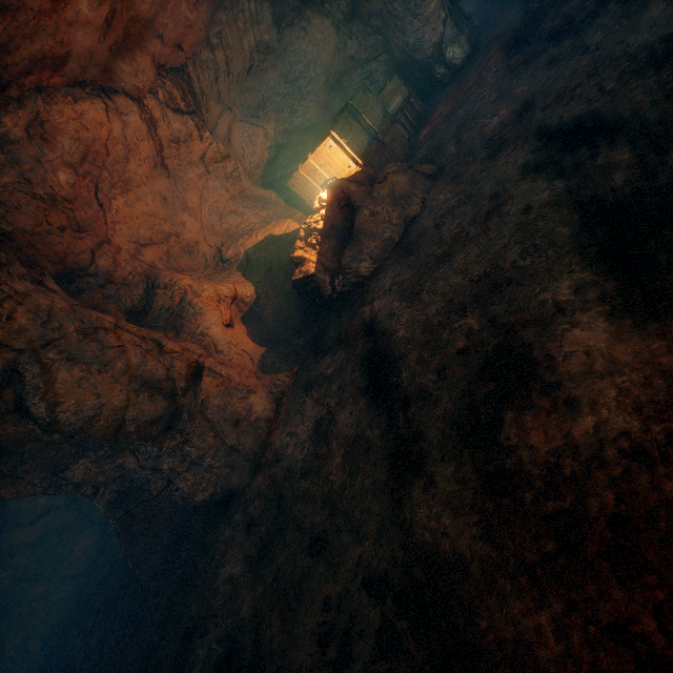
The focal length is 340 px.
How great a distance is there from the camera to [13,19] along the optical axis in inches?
137

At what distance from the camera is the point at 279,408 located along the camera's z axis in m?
5.43

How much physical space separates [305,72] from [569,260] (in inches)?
381

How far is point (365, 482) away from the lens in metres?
3.38

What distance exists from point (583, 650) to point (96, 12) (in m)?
7.88

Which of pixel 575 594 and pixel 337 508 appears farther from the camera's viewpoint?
pixel 337 508

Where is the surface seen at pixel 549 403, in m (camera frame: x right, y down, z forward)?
(1.50, 0.47, 2.37)

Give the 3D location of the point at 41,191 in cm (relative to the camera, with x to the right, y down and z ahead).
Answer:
(-404, -198, 461)

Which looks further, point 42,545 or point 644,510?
point 42,545

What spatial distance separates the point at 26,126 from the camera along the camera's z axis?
4.45 meters

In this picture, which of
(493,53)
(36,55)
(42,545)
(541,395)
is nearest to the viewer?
(541,395)

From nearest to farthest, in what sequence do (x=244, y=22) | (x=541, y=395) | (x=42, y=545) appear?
(x=541, y=395) < (x=244, y=22) < (x=42, y=545)

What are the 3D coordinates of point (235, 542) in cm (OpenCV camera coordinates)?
(-130, 264, 432)

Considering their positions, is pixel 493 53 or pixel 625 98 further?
pixel 493 53

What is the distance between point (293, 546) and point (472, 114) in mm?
7775

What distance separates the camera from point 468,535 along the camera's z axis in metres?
2.30

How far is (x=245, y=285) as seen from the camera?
7598 mm

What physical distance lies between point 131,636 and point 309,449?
4220mm

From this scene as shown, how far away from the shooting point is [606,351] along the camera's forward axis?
2311 millimetres

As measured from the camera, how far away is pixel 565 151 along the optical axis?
154 inches

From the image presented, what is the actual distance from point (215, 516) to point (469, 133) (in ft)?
24.7

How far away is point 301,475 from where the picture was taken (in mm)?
4199

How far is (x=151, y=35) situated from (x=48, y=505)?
11.9m
